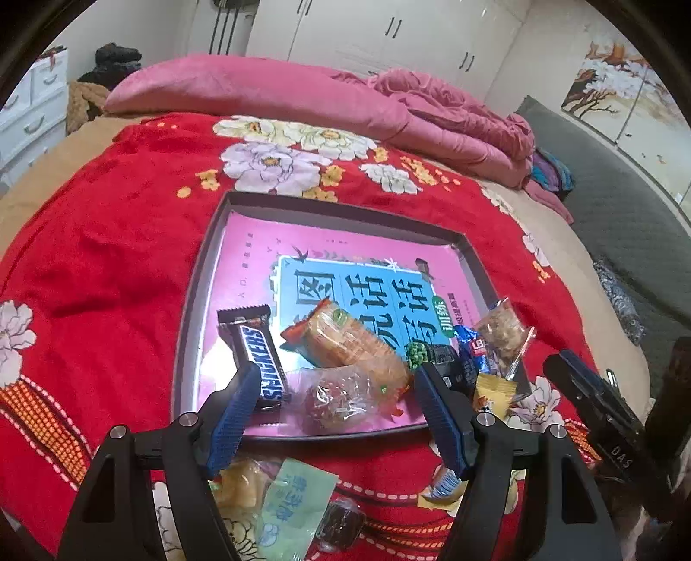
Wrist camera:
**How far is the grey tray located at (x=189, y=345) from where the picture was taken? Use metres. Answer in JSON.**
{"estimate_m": 0.162}

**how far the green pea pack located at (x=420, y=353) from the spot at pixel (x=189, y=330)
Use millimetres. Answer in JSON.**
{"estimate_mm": 173}

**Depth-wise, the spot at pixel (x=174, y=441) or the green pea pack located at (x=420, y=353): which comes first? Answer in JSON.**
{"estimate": "spot at pixel (x=174, y=441)"}

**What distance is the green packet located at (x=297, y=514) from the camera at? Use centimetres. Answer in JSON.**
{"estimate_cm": 12.6}

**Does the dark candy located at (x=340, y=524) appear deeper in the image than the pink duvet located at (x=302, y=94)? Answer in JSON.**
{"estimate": false}

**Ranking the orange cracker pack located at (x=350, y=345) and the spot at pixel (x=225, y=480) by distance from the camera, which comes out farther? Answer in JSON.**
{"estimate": "orange cracker pack located at (x=350, y=345)"}

